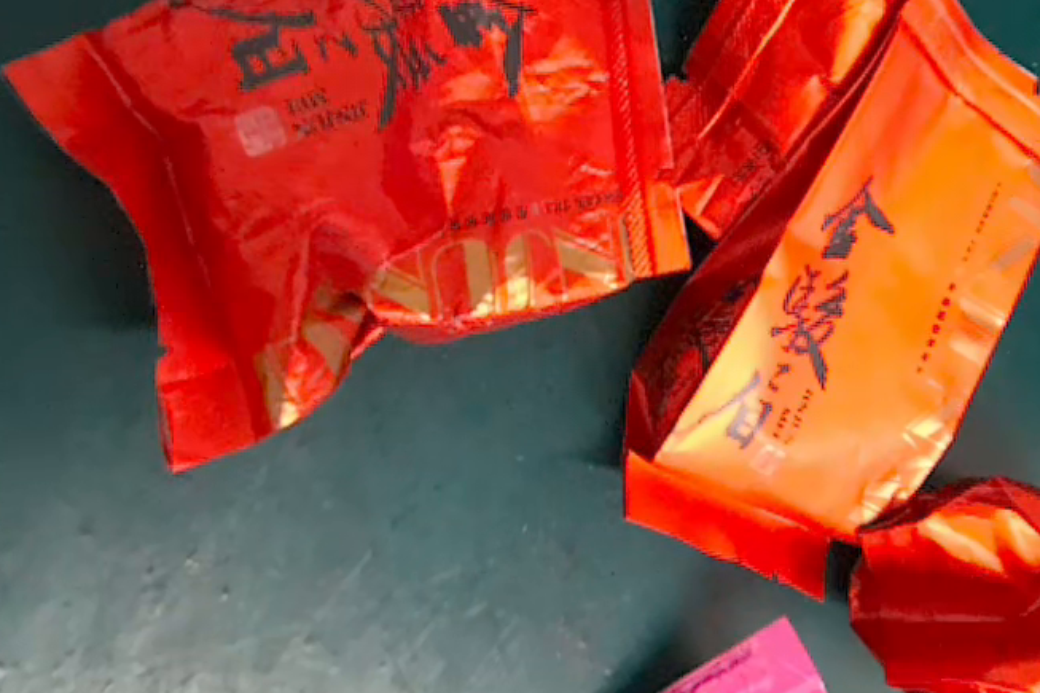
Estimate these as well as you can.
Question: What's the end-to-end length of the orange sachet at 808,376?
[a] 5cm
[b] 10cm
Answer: [b]

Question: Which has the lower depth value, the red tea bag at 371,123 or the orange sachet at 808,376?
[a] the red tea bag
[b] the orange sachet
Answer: [a]

